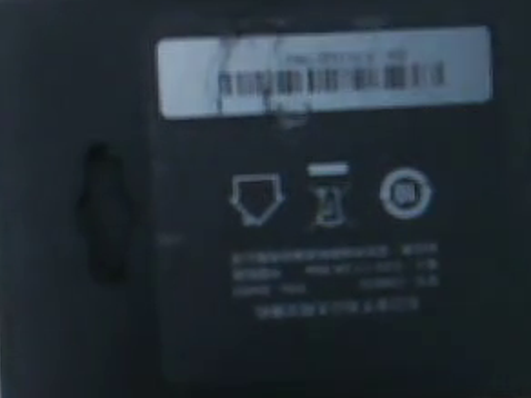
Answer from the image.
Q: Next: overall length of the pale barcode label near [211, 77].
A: 3.7 cm
